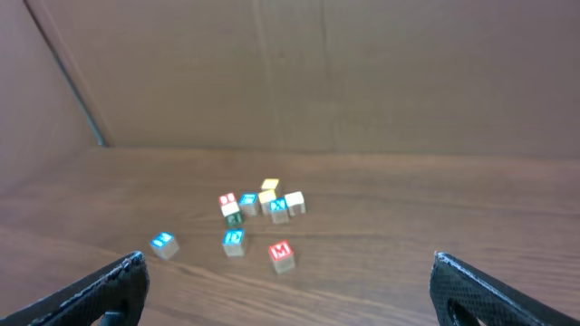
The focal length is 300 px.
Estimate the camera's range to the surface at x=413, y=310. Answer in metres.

About 0.359 m.

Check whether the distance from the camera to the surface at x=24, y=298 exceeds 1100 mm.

No.

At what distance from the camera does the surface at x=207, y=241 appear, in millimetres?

About 526 mm.

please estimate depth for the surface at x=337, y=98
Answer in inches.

About 25.2 in.

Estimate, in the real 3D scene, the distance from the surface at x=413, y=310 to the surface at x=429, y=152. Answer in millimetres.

About 372 mm.

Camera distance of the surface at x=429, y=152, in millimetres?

About 632 mm.

